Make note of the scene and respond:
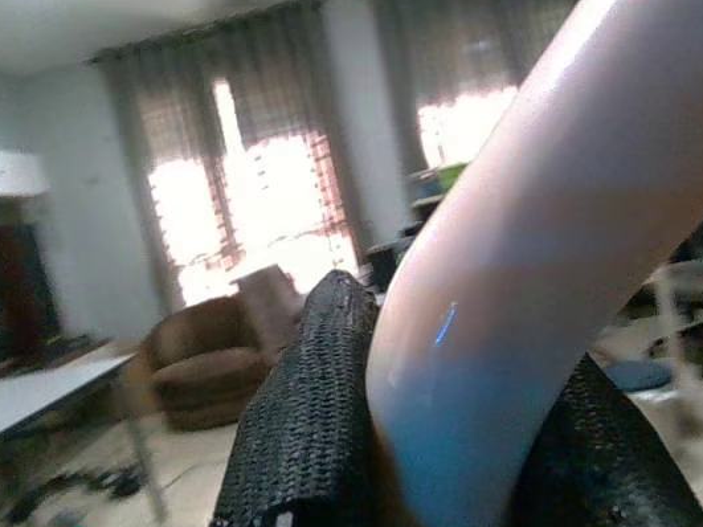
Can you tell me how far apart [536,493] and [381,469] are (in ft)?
0.058

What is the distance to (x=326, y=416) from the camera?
62mm

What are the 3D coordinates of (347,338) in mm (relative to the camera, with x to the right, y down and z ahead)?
(0, 10, 71)

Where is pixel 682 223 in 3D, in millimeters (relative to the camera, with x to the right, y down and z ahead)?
(38, -5, 59)

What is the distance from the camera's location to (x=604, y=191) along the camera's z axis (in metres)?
0.055

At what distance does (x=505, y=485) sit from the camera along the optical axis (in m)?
0.060

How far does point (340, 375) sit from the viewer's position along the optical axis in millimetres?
67

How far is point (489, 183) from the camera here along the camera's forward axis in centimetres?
6.0

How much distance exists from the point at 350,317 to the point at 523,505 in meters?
0.032

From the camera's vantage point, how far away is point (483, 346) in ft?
0.185

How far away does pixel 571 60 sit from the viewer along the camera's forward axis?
59mm

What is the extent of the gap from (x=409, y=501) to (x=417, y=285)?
0.025 m

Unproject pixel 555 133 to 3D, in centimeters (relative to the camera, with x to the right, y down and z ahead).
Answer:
(2.2, -1.4, 5.7)

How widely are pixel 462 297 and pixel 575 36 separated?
3.3cm

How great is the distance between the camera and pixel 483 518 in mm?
61

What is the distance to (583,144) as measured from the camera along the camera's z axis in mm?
56
